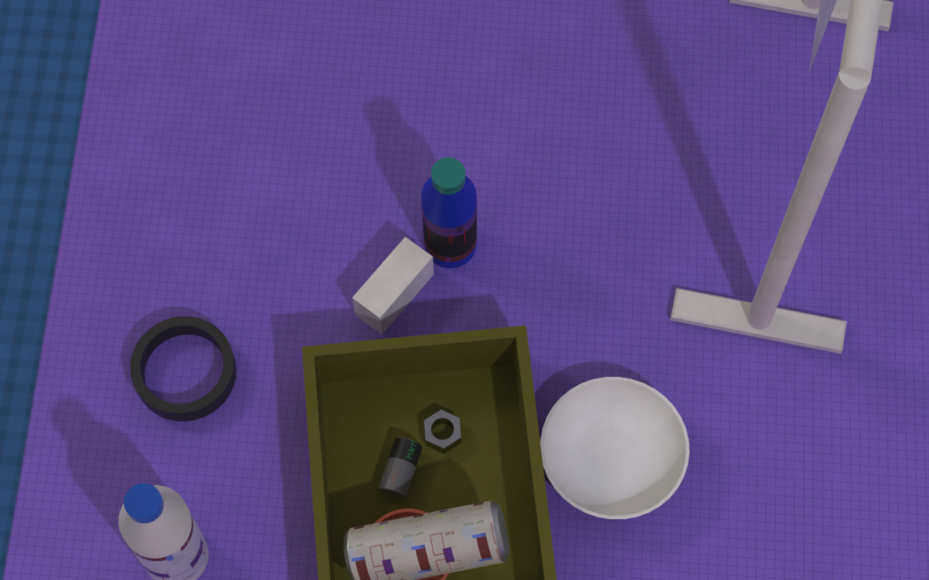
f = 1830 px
Give me the range from the camera to the bottle at (449, 214). Roughly is fine. -> Estimated at 1.6 m.
Going by depth from the camera, is the can at (428, 544) the nearer one relative to the spot at (202, 167)? (yes/no) -> Yes
Estimate how far from the lens the nut at (437, 420) is. Roughly is fine. -> It's roughly 1.7 m from the lens.
How far does the camera sit from the bowl at (615, 448)? Roughly is fine. -> Maybe 1.7 m.
